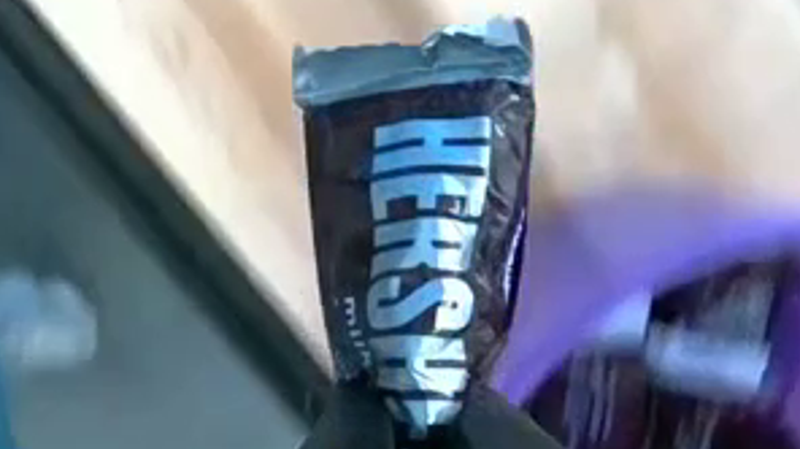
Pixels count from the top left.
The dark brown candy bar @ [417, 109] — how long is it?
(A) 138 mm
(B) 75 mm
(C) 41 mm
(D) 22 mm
(C) 41 mm
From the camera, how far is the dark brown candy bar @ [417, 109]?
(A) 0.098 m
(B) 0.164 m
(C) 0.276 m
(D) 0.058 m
(A) 0.098 m
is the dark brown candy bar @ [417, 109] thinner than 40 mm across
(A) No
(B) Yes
(B) Yes
